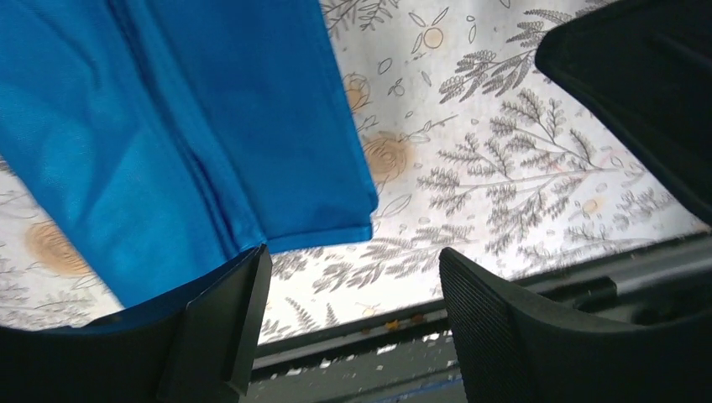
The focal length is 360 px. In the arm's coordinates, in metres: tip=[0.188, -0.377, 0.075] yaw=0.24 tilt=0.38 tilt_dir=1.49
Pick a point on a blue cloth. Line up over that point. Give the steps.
Blue cloth: at (181, 149)
Spot straight below the gripper: (341, 190)
Offset right in the image ≈ -0.078 m
Offset up in the image ≈ 0.028 m
Image right, in the arm's axes = (cos(yaw), sin(yaw)) = (cos(0.24), sin(0.24)) = (0.971, 0.238)
Image up, in the arm's axes = (-sin(yaw), cos(yaw)) = (-0.238, 0.971)
Move = offset right * image right + offset up * image up = -0.078 * (0.971, 0.238) + 0.028 * (-0.238, 0.971) = (-0.082, 0.009) m
Goal = tip + move = (0.188, -0.377) + (-0.082, 0.009) = (0.106, -0.368) m
Distance to move = sqrt((-0.082)^2 + 0.009^2) = 0.082 m
Lined up before moving (within 0.02 m)? 0.082 >= 0.02, so no
